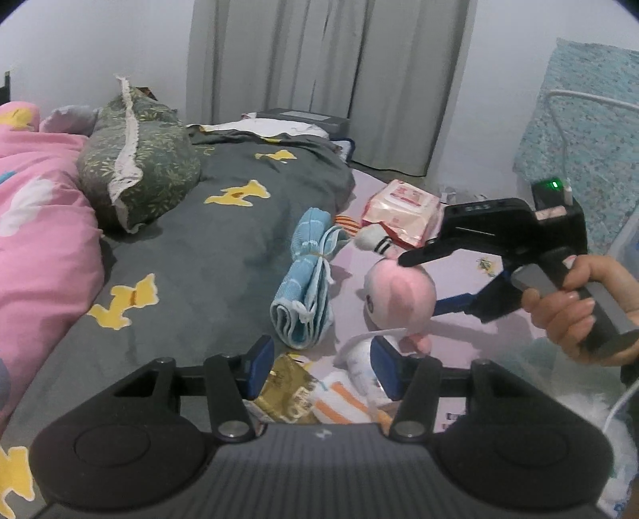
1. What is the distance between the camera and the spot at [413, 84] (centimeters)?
Roughly 188.7 centimeters.
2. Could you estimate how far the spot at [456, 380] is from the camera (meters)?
Around 0.087 meters.
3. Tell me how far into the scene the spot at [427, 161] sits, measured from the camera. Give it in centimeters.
Maybe 220.5 centimeters.
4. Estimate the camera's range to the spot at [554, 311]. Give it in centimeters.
Approximately 18.4 centimeters.
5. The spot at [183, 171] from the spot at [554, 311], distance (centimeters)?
They're about 53.7 centimeters apart.
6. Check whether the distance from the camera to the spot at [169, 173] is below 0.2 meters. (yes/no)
No.
